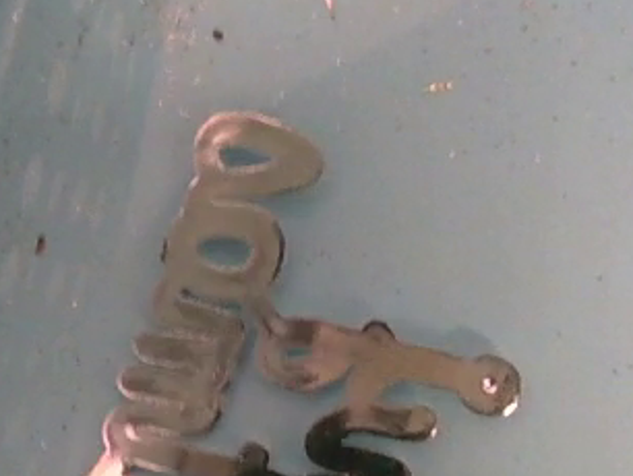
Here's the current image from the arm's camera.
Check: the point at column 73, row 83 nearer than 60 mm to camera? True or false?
False.
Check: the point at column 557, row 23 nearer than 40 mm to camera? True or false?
False.
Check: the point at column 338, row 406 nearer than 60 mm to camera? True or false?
False.
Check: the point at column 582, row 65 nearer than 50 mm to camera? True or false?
False.
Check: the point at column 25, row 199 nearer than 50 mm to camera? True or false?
False.
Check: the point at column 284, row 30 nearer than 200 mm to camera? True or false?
True.
